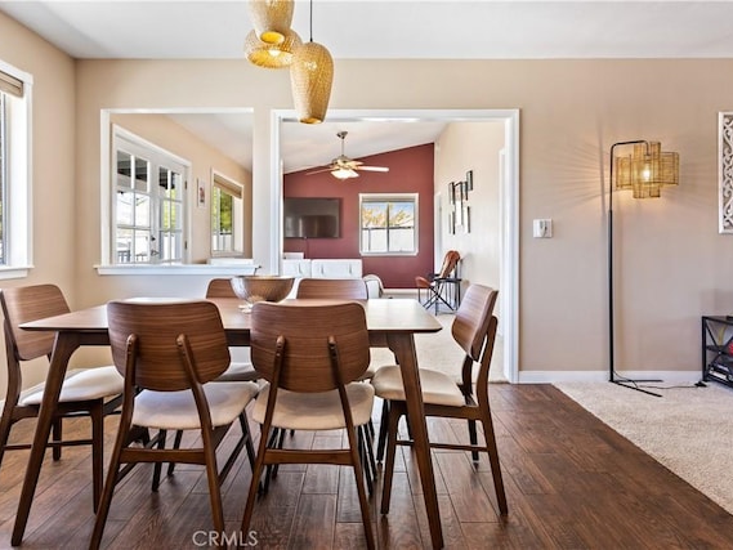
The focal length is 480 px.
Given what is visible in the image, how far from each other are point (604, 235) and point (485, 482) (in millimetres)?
2375

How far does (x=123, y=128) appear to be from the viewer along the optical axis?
4.22m

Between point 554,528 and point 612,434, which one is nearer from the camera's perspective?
point 554,528

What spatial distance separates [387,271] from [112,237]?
264 inches

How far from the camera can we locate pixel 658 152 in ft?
11.2

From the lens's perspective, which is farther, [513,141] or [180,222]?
[180,222]

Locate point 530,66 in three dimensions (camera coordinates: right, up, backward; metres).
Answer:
(1.25, 1.59, -3.64)

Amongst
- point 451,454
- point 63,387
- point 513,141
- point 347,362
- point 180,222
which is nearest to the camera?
point 347,362

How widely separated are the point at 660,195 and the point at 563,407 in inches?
71.4

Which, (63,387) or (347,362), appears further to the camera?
(63,387)

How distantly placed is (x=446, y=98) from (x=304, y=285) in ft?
6.45

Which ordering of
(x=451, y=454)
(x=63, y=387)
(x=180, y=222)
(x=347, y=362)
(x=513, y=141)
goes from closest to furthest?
(x=347, y=362), (x=63, y=387), (x=451, y=454), (x=513, y=141), (x=180, y=222)

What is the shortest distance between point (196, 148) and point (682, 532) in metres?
6.19

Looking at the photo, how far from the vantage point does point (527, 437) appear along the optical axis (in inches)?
104

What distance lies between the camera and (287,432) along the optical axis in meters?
2.69

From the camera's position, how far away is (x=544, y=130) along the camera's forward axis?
12.0ft

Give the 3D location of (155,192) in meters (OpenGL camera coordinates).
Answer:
(-2.31, 0.90, -5.22)

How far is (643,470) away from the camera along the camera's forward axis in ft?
7.27

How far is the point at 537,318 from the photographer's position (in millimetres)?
3692

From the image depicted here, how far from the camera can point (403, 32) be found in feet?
10.6

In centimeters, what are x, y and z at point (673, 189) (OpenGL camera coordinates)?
(235, 65, -365)

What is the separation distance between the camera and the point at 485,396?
1.86 m

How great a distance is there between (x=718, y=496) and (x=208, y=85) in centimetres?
394
